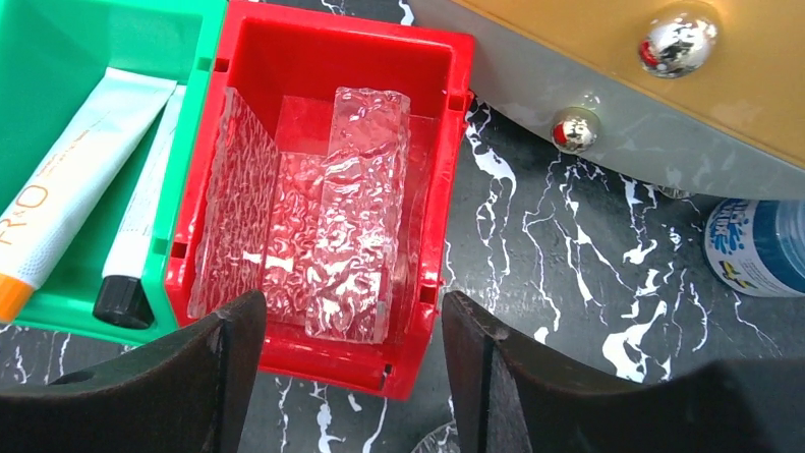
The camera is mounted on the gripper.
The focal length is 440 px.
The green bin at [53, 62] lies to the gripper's left.
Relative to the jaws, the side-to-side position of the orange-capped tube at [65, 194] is 15.5cm left.
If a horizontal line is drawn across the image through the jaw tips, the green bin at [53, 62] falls above it.
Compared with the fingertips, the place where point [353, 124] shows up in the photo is higher.
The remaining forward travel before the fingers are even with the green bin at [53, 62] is 15.8cm.
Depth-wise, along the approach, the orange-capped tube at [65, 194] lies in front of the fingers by 9.1cm.
